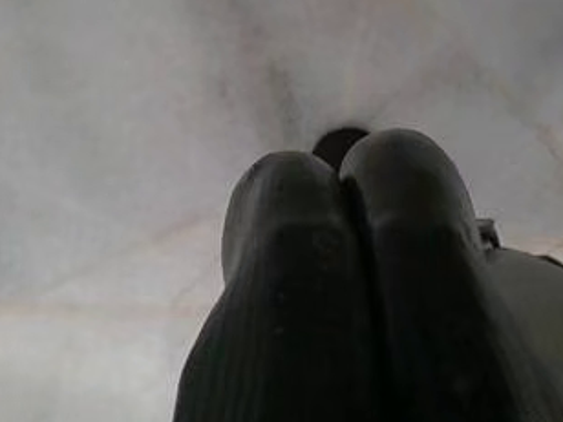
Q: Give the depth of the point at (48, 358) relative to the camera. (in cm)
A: 66.9 centimetres or so.
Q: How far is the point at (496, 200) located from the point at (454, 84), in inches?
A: Somewhere around 4.1 inches.
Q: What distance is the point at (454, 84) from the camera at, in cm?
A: That's 60.9 centimetres.
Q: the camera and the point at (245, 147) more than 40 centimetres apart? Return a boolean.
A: true
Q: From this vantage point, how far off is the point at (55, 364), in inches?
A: I'd say 26.4 inches.
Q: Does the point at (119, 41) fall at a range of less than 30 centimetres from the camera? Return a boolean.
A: false
